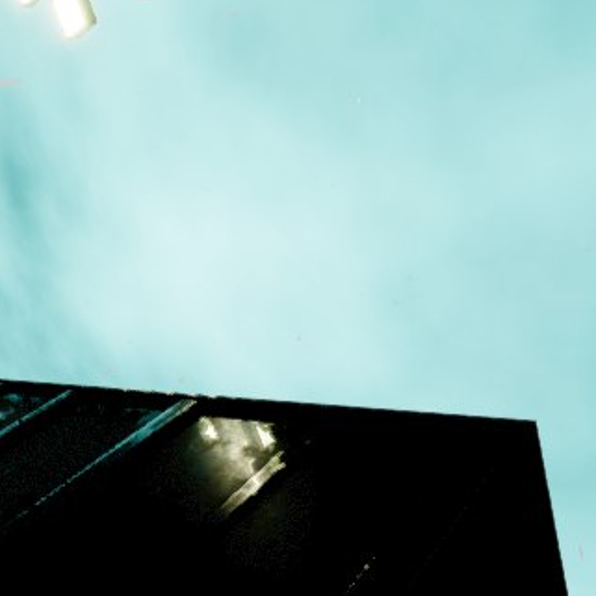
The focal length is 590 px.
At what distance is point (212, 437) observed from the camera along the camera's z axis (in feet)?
8.35

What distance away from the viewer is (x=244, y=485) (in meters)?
2.02

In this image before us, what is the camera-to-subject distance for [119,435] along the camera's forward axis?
2864 millimetres

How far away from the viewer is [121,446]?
2.53m

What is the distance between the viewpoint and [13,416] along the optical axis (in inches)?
145

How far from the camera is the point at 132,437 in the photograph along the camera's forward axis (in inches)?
102

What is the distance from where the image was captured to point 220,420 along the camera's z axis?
269cm

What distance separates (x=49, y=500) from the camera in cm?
223
